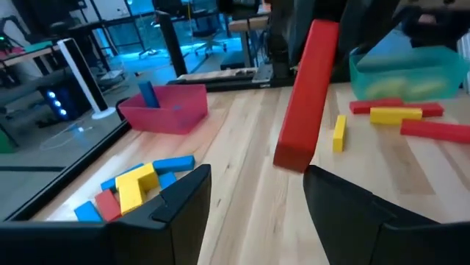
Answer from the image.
In a depth image where larger numbers mean farther from the camera, which would have the smaller value, the yellow block at (384, 115) or the red block at (296, 146)? -> the red block
Making a two-panel strip of the yellow block at (384, 115) and the red block at (296, 146) arranged as they are in the photo, which panel goes on the right, the yellow block at (384, 115) or the red block at (296, 146)? -> the yellow block
If the picture were mirrored horizontally, on which side of the blue block at (87, 213) would the red block at (296, 146) show up, right or left? -> left
Suppose a depth-based mist overlay is applied to the picture. Which of the red block at (296, 146) or the blue block at (87, 213) would be hidden less by the mist? -> the red block
Is the yellow block at (384, 115)'s center x pixel coordinate greater than the blue block at (87, 213)'s? -> yes
Suppose the image is a map with north at the bottom. Is the blue block at (87, 213) north of the yellow block at (384, 115)? -> yes
